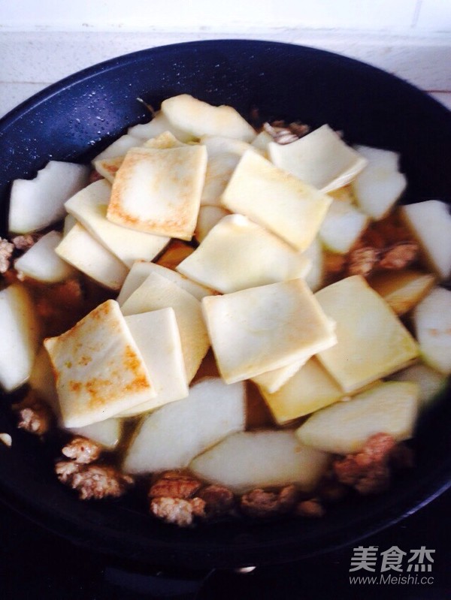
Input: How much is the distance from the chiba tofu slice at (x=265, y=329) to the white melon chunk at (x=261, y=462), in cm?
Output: 7.0 centimetres
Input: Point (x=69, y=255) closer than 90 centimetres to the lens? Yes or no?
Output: Yes
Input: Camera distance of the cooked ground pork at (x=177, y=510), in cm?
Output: 42.8 centimetres
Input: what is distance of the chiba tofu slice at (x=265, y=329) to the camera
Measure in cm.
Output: 44.4 centimetres
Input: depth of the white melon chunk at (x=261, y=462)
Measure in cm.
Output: 44.3 centimetres
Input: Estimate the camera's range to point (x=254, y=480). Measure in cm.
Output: 44.0 centimetres
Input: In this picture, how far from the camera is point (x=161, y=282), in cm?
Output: 46.8 centimetres
